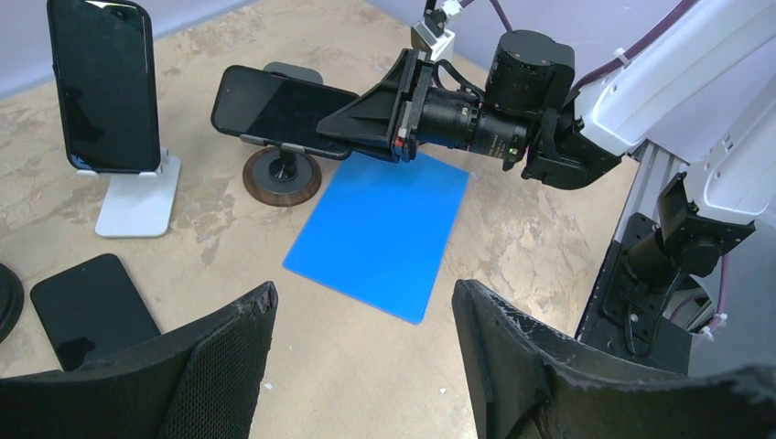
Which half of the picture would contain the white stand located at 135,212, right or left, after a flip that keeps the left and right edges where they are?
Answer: left
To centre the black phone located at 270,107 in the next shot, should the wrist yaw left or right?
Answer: left
